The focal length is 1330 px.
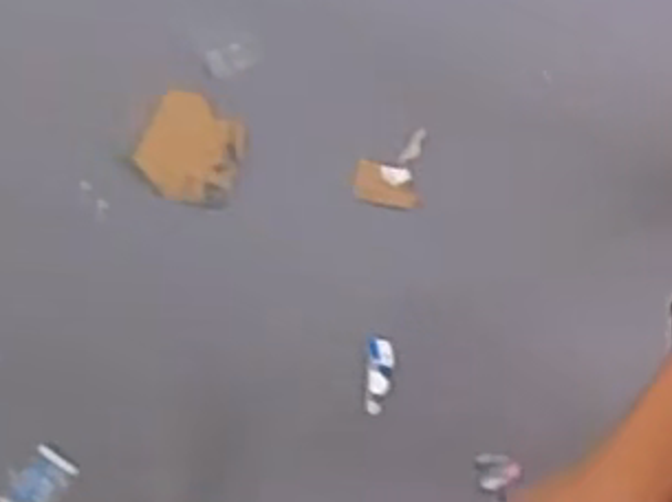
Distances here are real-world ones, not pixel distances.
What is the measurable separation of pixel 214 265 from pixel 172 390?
0.493 feet

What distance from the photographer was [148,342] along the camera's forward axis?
5.047 feet

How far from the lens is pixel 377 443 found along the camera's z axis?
4.860 ft

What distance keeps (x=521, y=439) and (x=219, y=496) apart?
0.344 meters

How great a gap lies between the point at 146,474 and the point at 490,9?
682mm

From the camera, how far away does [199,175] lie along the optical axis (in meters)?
1.560

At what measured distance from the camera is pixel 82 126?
156.2cm

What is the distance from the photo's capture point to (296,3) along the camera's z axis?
1.595m

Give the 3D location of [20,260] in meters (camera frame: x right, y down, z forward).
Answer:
(-0.361, 0.011, 1.550)

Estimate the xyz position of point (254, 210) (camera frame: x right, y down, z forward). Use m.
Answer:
(-0.094, -0.048, 1.549)

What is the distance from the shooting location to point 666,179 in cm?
153.7

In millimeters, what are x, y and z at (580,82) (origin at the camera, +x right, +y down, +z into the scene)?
(295, -204, 1582)

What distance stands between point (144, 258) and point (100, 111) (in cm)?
18.2

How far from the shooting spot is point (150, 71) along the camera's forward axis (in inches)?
62.21

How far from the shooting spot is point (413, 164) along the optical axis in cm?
155.1

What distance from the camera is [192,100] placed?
5.175ft

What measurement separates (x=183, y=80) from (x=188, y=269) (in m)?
0.229

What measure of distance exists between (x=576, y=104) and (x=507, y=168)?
0.119 metres
